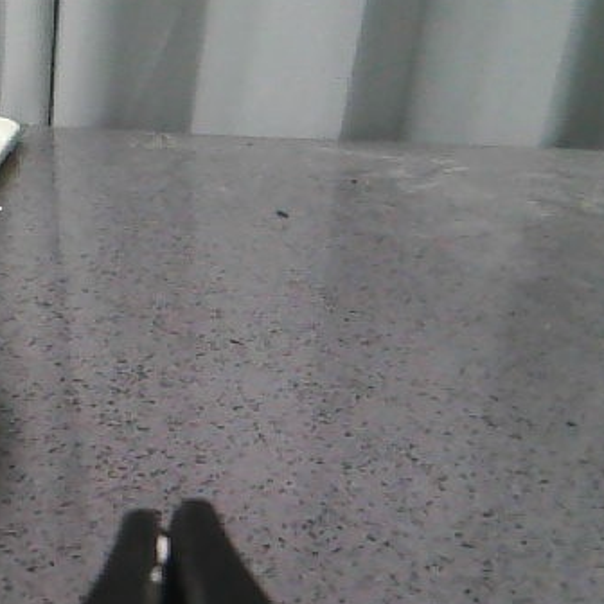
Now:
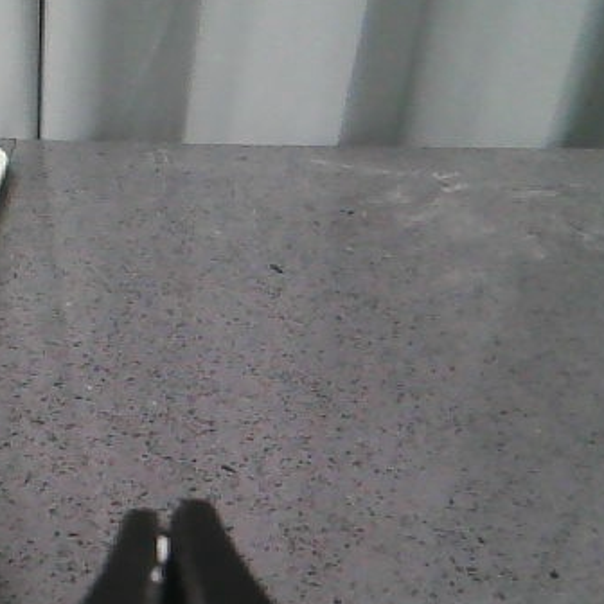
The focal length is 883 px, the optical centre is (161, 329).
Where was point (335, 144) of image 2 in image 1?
[337, 138]
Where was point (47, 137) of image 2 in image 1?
[58, 124]
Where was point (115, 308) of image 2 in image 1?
[123, 233]
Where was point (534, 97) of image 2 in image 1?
[530, 99]
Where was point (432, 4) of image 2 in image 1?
[429, 8]
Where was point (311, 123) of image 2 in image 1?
[315, 118]
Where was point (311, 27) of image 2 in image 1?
[314, 23]
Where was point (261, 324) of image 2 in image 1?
[268, 249]
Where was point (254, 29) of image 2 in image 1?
[259, 26]
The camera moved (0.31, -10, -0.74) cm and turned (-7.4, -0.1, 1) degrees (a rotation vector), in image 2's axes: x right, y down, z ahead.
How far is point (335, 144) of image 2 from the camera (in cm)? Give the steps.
In image 1: (337, 138)
Lens distortion: small
Corrected for the turn = (337, 138) rotated by (7.4, 0.1, -1) degrees = (341, 11)
Parallax in y = 11 − 144 = -133 px
Pixels from centre = 11 − 329 = -318 px
Depth = (focal length × move down − pixels from centre × move ahead) ÷ parallax = (883 × (-10) − (-318) × (-0.74)) ÷ (-133) = (-8830 − 235.32) ÷ (-133) = -9065.32 ÷ (-133) = 68.2 cm
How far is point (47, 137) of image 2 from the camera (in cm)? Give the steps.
In image 1: (58, 124)
Lens distortion: small
Corrected for the turn = (58, 124) rotated by (7.4, 0.1, -1) degrees = (51, 1)
Parallax in y = 1 − 137 = -136 px
Pixels from centre = 1 − 329 = -328 px
Depth = (focal length × move down − pixels from centre × move ahead) ÷ parallax = (883 × (-10) − (-328) × (-0.74)) ÷ (-136) = (-8830 − 242.72) ÷ (-136) = -9072.72 ÷ (-136) = 66.7 cm
